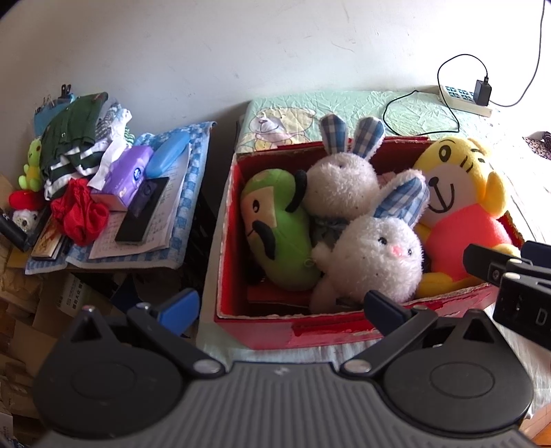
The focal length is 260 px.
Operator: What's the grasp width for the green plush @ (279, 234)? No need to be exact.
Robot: 65 millimeters
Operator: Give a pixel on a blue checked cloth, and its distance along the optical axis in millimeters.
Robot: (193, 193), 469 millimeters
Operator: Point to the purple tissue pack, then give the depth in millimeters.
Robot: (127, 172), 447 millimeters
